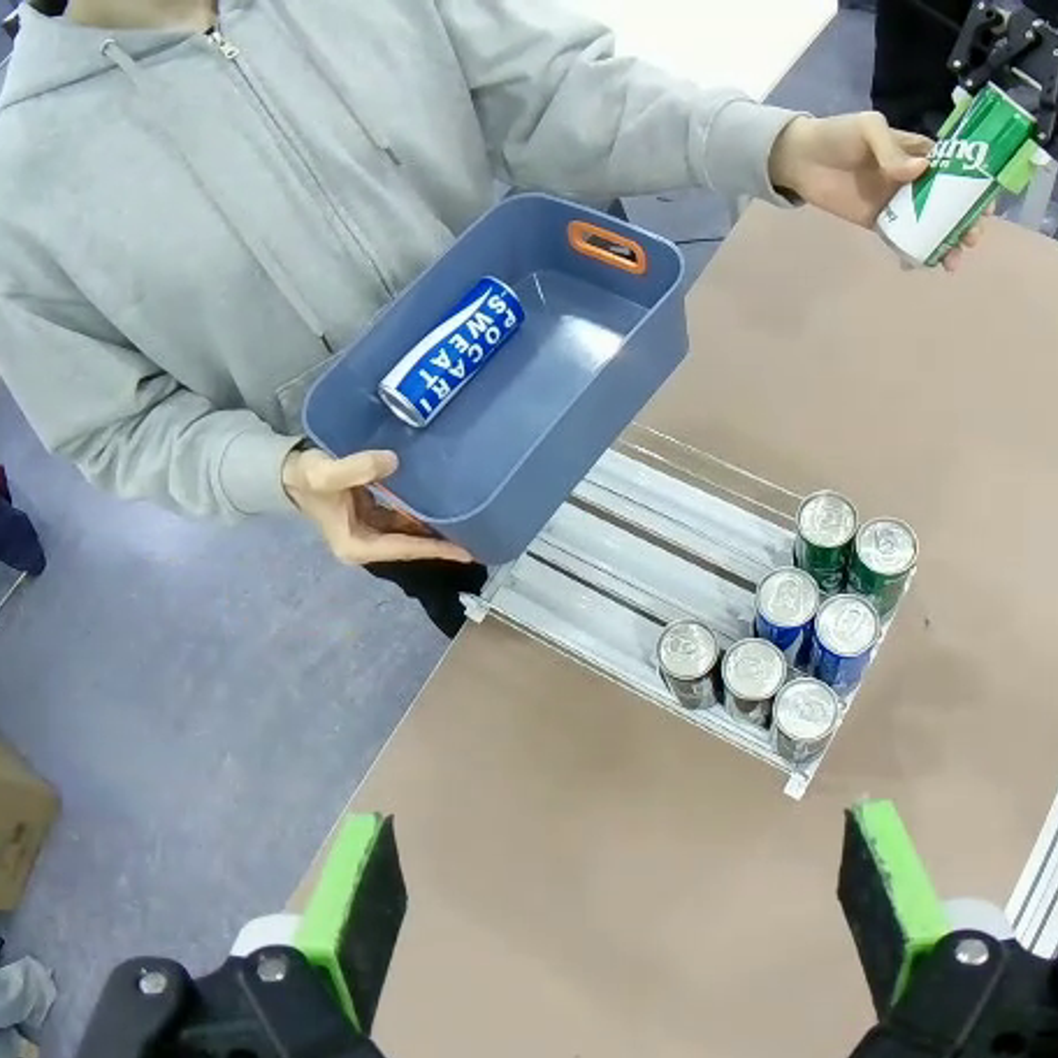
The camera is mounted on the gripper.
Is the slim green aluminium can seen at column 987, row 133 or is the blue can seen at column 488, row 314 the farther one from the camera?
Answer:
The blue can.
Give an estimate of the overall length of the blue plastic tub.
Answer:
About 29.0 cm.
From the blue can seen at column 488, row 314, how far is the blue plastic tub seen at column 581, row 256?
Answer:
About 10.0 cm.
